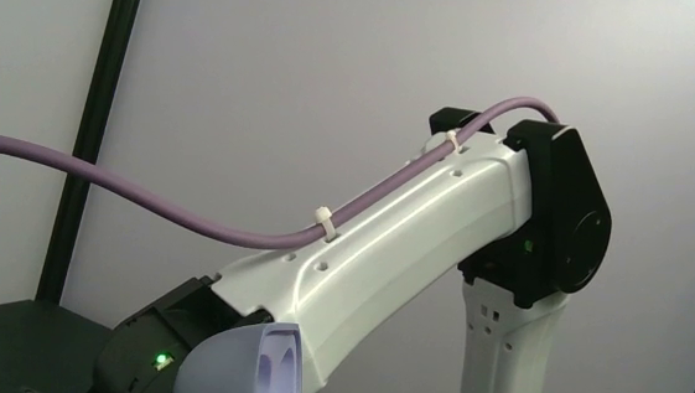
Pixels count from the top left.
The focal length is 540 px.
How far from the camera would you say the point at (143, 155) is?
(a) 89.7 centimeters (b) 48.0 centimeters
a
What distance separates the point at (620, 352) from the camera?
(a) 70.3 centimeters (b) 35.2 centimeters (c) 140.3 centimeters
a
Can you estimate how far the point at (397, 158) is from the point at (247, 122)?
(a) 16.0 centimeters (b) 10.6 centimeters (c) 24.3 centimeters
c
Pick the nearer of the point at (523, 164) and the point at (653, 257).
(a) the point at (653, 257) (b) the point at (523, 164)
b
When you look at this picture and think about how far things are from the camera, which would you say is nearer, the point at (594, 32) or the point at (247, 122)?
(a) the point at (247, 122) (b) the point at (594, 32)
b
